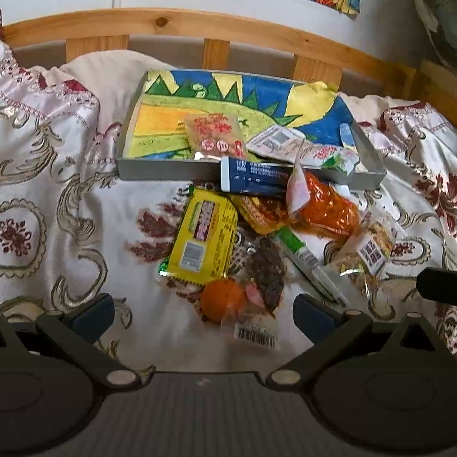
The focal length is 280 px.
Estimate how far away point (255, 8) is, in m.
0.44
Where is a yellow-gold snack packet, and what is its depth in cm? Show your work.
Location: (201, 255)
Endpoints: (178, 229), (232, 247)
Apparent size = sqrt((232 - 178)^2 + (247 - 229)^2) = 57 px
Physical size: about 5.0 cm
Distance from the camera = focal length * physical size / apparent size = 280 * 5.0 / 57 = 24.6 cm
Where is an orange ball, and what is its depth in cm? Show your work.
Location: (221, 295)
Endpoints: (204, 315), (236, 283)
Apparent size = sqrt((236 - 204)^2 + (315 - 283)^2) = 45 px
Physical size: about 3.4 cm
Distance from the camera = focal length * physical size / apparent size = 280 * 3.4 / 45 = 21.2 cm
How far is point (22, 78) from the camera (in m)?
0.31
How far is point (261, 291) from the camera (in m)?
0.20
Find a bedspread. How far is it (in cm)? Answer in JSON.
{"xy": [20, 219], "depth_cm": 20.1}
